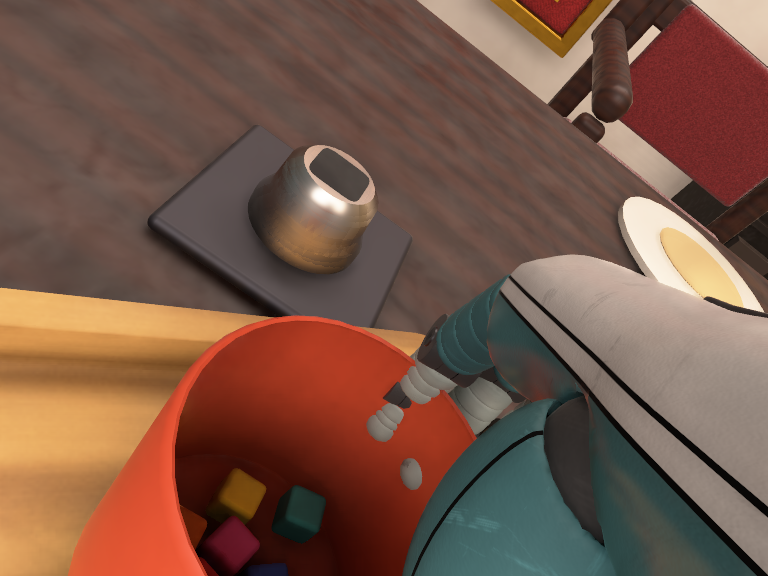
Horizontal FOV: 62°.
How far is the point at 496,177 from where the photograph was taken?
58.3 cm

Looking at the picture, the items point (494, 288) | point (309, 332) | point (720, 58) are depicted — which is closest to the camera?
point (494, 288)

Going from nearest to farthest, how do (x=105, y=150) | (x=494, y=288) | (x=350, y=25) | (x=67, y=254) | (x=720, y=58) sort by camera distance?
(x=494, y=288), (x=67, y=254), (x=105, y=150), (x=350, y=25), (x=720, y=58)

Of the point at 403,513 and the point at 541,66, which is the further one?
the point at 541,66

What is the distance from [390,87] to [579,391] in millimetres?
524

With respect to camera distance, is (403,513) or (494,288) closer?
(494,288)

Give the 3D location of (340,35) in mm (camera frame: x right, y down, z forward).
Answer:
(-40, -233, 586)

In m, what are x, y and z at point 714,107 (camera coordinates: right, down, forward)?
(0.763, -0.417, 1.468)

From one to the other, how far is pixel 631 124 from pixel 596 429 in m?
1.622

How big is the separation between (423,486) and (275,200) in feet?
0.631

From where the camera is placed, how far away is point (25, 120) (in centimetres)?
32.0

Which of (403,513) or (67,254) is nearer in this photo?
(403,513)

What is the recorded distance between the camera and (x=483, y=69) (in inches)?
29.31

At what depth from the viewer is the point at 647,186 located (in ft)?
2.669

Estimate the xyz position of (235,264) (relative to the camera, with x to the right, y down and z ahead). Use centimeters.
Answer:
(-7.6, -1.2, 32.4)

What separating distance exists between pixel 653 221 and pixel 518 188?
205 mm

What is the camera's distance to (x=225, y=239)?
0.331m

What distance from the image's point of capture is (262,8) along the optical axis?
534 millimetres

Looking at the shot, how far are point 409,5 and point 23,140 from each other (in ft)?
1.772

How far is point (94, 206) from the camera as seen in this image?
0.311 m

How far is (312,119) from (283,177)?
0.487 feet

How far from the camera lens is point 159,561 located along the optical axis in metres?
0.127

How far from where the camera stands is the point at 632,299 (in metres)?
0.097
